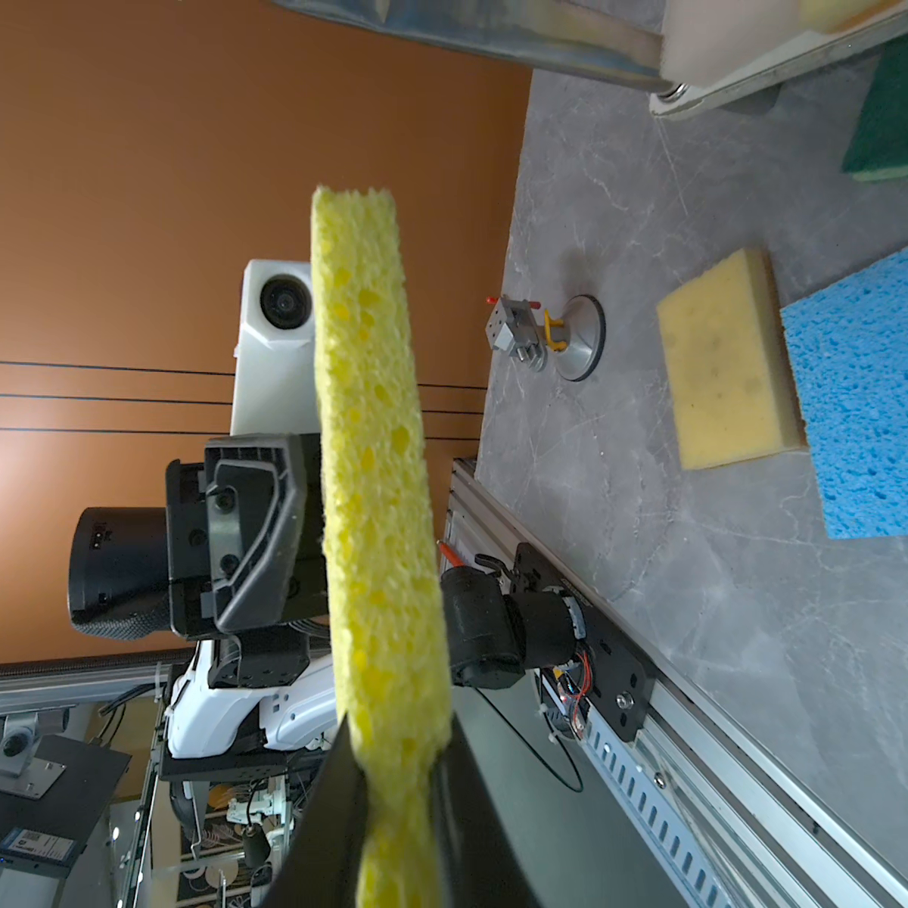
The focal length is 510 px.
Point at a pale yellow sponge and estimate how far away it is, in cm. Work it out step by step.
Position in the image: (388, 626)
Opposite edges: (325, 551), (432, 541)
Size in pixels = √((432 − 325)² + (551 − 541)²) = 107 px
Real size ≈ 1.8 cm
Distance = focal length × real size / size in pixels = 510 × 1.8 / 107 = 8.6 cm
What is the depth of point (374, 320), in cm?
9.2
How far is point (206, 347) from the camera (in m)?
0.625
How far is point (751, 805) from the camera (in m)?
0.314
